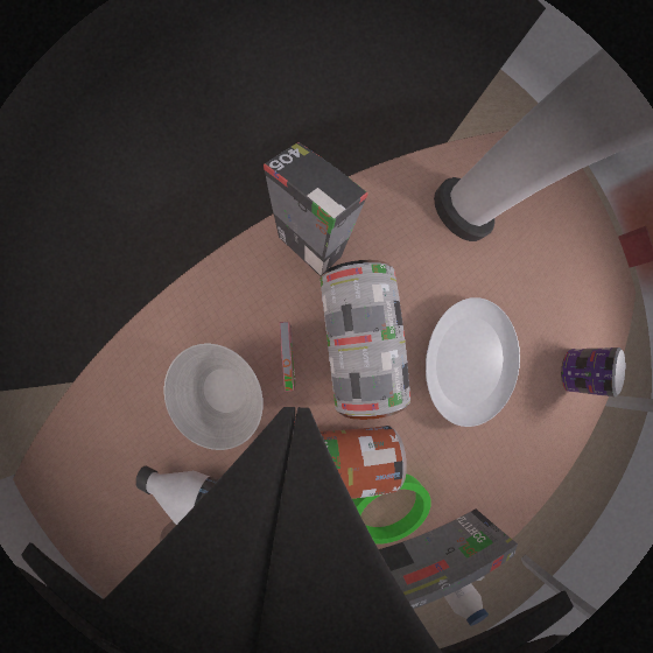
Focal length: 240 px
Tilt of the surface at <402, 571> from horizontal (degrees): 90
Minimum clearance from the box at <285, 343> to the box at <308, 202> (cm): 5.7
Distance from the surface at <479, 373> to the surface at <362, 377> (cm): 17.2
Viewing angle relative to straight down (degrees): 7
